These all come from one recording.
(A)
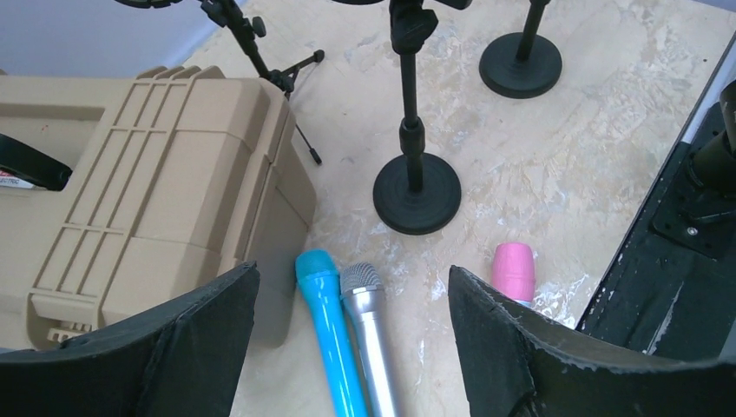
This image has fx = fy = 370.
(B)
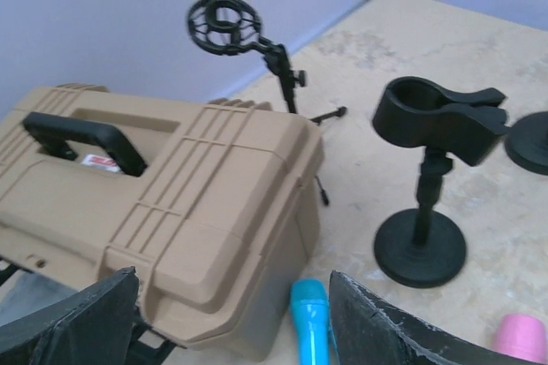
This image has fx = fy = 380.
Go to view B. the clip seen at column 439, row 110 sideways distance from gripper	right: 0.152 metres
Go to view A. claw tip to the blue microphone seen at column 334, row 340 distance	0.262 metres
